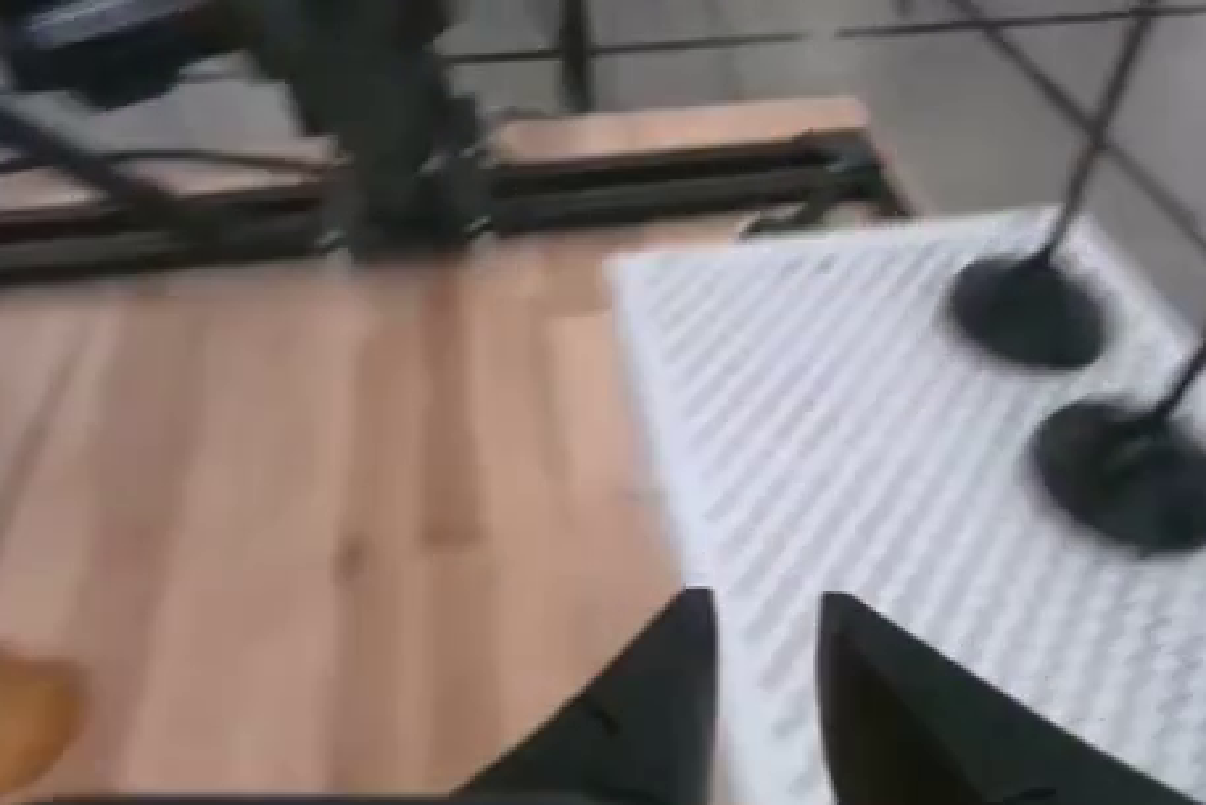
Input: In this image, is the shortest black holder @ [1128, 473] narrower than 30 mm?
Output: No.
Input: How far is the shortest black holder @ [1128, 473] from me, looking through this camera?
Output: 283 mm.
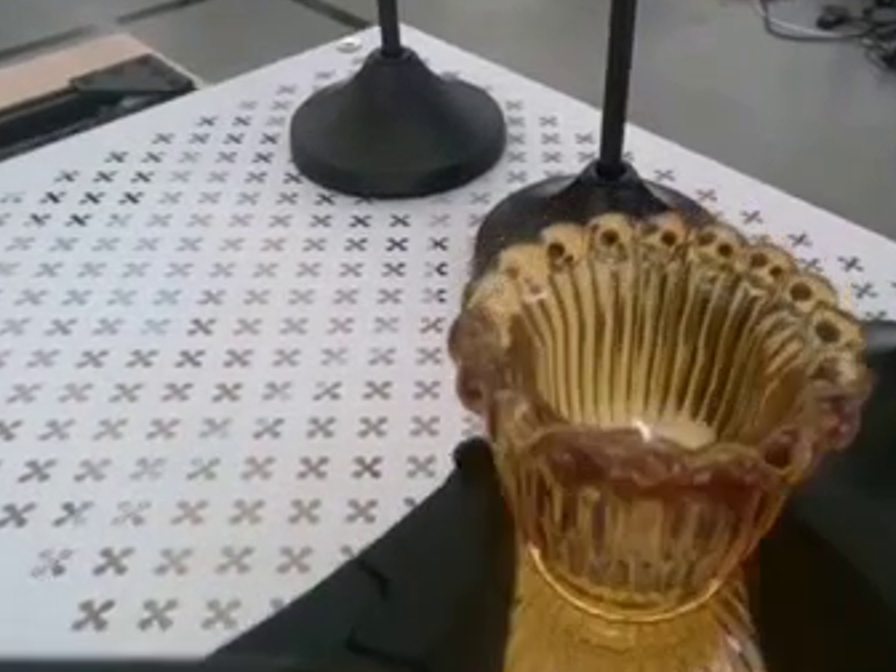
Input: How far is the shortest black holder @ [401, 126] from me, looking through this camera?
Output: 253 mm.
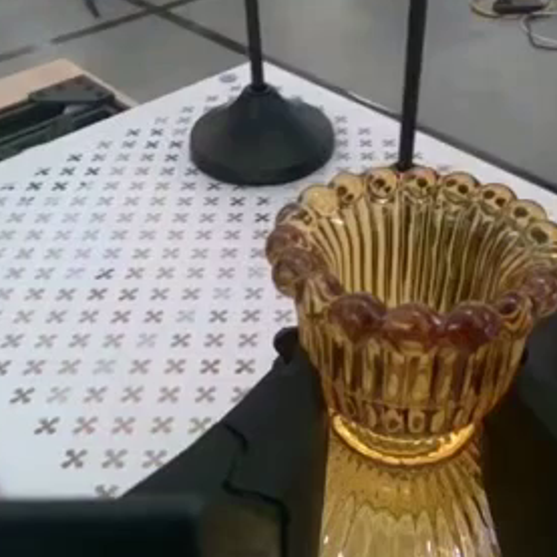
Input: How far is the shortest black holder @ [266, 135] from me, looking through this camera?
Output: 286 mm.
